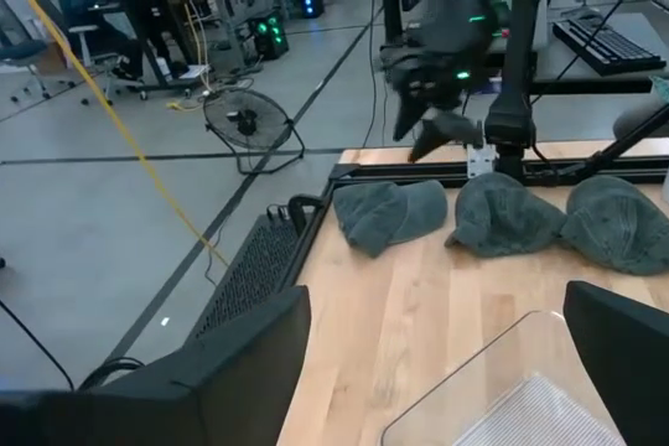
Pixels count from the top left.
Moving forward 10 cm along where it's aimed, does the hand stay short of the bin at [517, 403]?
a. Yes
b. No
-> a.
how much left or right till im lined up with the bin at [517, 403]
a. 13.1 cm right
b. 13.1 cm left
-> a.
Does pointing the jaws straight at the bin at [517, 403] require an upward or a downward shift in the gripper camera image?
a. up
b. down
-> b.
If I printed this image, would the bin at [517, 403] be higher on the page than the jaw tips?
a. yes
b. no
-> b.
